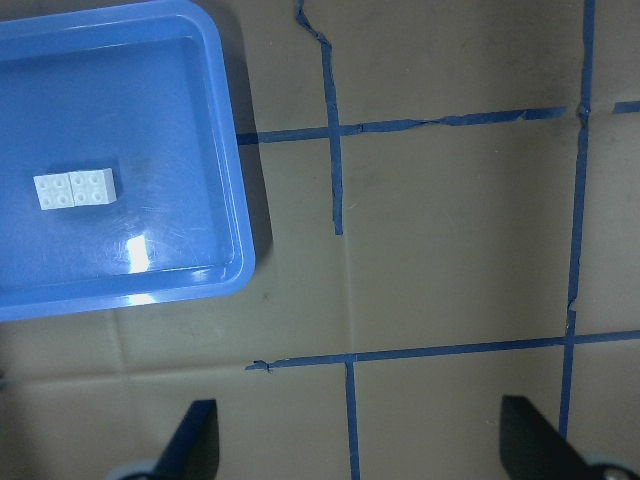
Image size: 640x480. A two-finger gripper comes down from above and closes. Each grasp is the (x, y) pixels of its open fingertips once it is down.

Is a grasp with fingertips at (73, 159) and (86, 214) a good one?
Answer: Yes

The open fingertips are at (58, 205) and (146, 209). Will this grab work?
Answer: No

